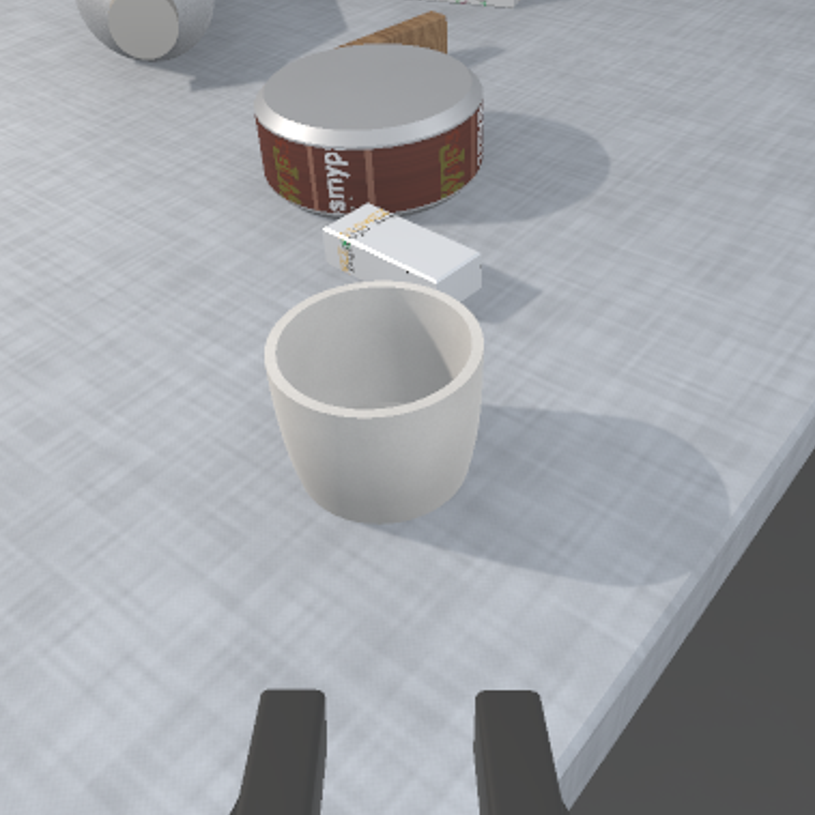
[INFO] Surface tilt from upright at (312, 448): 3°
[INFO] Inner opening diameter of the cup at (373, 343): 46 millimeters
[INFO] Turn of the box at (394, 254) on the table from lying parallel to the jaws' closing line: 43°
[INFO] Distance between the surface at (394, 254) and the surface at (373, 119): 58 millimeters
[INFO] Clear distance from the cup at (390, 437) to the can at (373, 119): 92 millimeters
